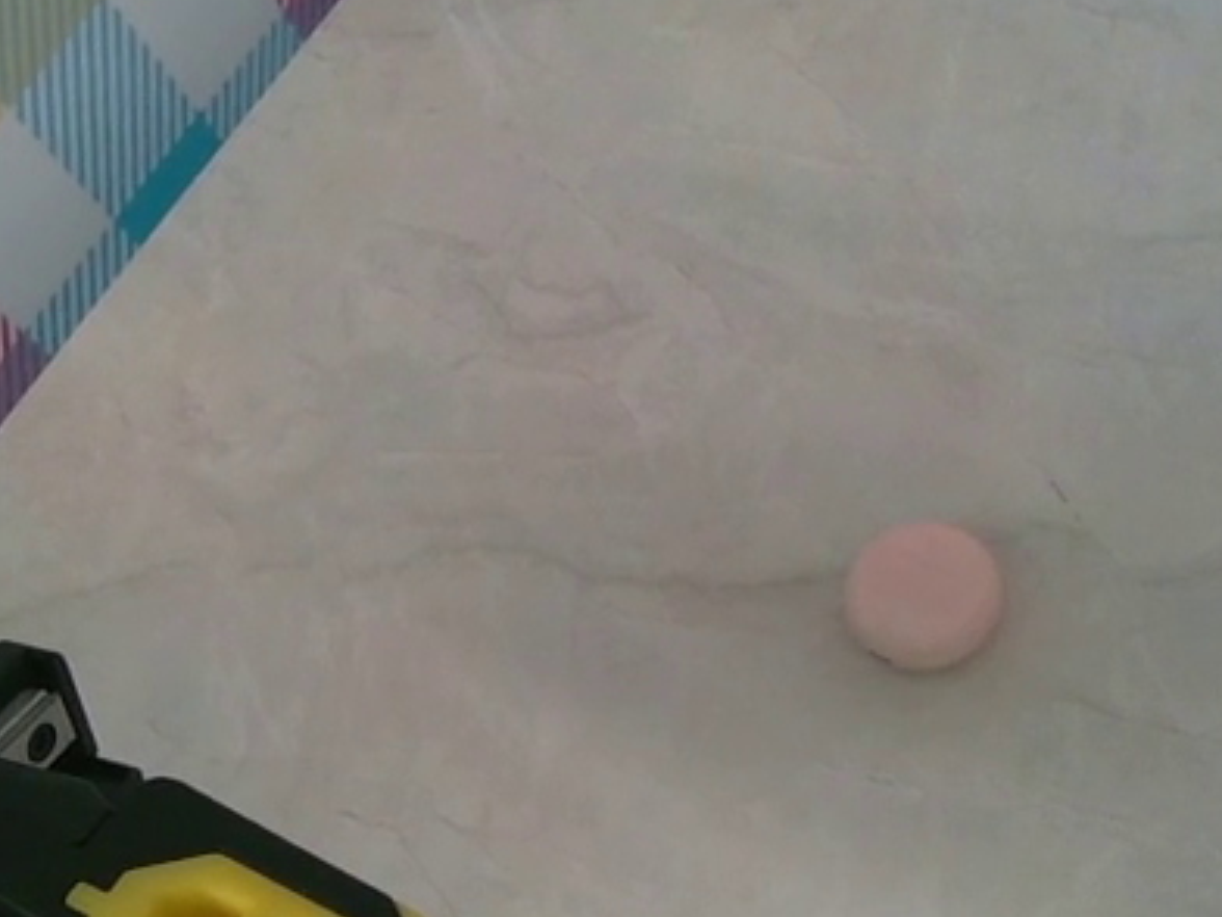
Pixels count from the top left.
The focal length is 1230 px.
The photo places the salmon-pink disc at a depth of 39.4 cm.
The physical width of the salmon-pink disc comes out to 4.8 cm.
